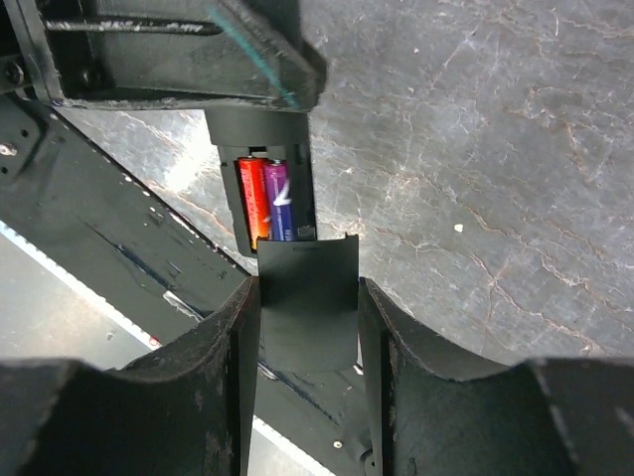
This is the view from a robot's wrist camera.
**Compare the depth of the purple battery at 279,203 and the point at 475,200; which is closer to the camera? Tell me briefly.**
It's the purple battery at 279,203.

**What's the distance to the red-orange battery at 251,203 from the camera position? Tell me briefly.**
It's 6.2 in away.

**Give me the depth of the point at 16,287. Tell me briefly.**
About 14.5 in from the camera.

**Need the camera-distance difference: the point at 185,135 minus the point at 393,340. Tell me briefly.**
by 8.7 in

